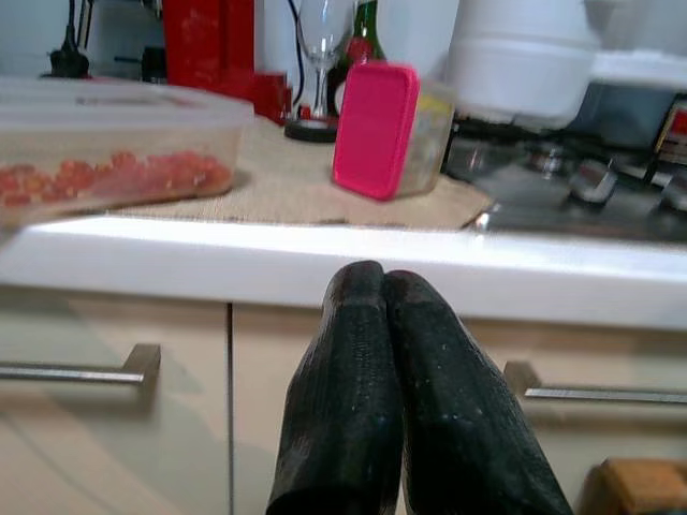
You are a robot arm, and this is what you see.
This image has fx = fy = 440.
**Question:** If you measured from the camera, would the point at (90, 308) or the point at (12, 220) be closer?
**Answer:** the point at (12, 220)

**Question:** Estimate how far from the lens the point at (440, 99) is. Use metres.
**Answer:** 0.319 metres

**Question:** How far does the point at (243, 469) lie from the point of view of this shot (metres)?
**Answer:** 0.319 metres

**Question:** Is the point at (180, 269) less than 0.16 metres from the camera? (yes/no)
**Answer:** no

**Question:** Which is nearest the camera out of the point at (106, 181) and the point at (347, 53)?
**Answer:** the point at (106, 181)

